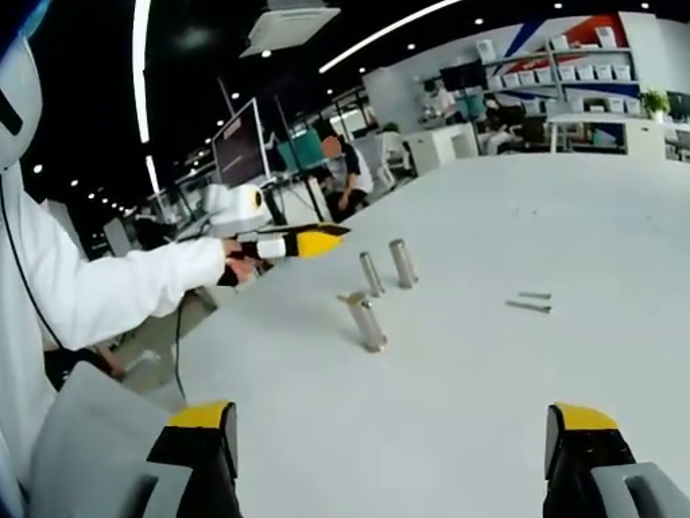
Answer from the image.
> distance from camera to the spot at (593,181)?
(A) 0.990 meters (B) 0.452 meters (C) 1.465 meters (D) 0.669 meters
(B)
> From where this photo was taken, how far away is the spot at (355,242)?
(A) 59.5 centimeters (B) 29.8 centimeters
(A)
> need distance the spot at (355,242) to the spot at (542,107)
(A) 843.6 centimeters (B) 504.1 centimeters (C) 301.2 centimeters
(B)
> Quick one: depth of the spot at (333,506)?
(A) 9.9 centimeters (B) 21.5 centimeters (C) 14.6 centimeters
(C)
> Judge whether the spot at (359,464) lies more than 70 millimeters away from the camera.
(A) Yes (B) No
(A)
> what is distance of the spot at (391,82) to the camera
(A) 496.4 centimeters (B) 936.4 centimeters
(A)
